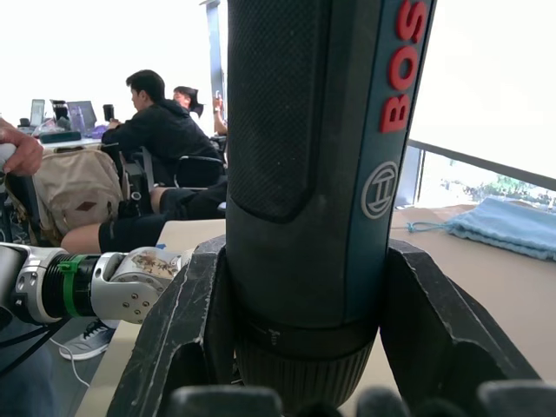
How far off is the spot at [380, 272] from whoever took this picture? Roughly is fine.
It's roughly 0.07 meters from the lens.
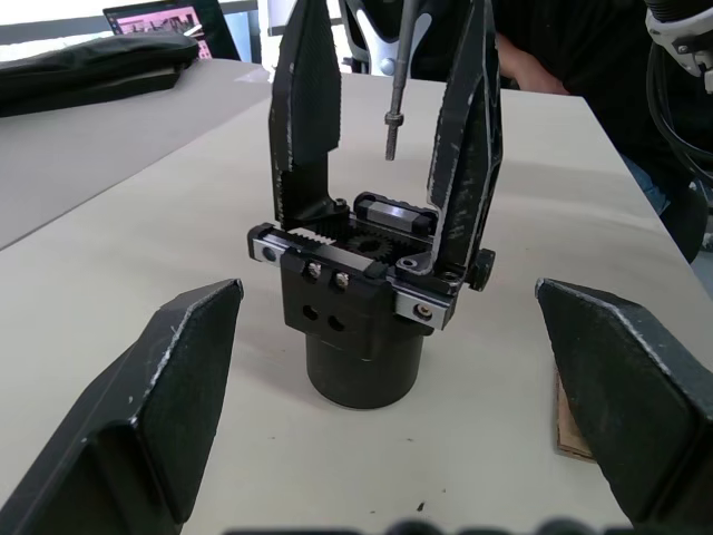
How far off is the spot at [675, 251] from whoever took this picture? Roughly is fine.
It's roughly 0.27 meters from the lens.
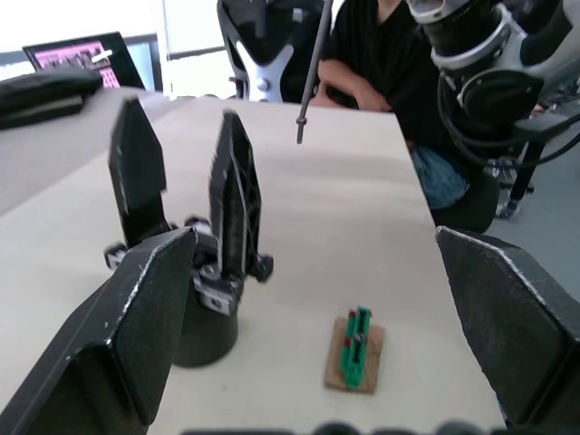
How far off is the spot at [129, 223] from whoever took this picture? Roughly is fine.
It's roughly 0.17 meters from the lens.
